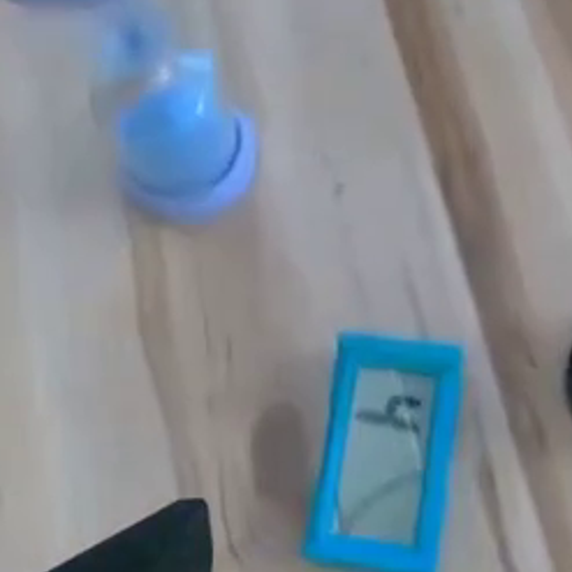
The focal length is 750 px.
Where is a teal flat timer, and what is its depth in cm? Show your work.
Pixel: (383, 482)
Opposite edges: (369, 570), (403, 338)
Apparent size = √((403 - 369)² + (570 - 338)²) = 234 px
Actual size ≈ 6.3 cm
Depth = focal length × actual size / apparent size = 750 × 6.3 / 234 = 20.2 cm
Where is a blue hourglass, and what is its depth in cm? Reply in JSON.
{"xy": [179, 128], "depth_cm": 20.7}
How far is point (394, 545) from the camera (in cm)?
19.4
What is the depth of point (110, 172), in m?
0.241
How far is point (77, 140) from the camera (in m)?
0.245
